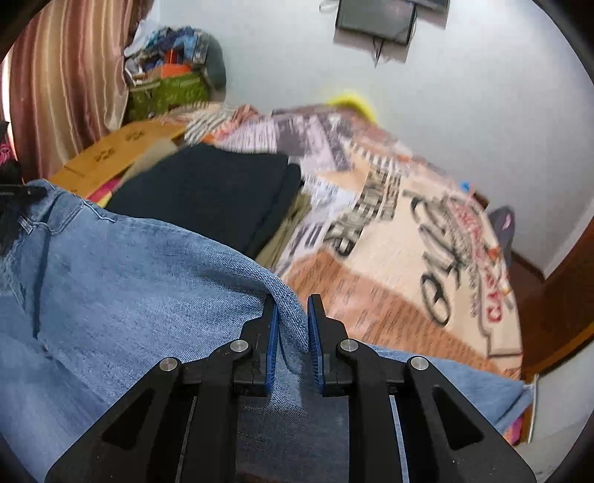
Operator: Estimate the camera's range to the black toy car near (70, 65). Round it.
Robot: I don't see any black toy car in this image.
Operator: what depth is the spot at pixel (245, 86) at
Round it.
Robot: Close to 124 centimeters.
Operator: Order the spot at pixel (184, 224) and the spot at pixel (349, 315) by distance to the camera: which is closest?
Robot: The spot at pixel (349, 315) is in front.
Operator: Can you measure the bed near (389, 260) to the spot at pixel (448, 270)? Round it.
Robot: It comes to 9 centimeters.
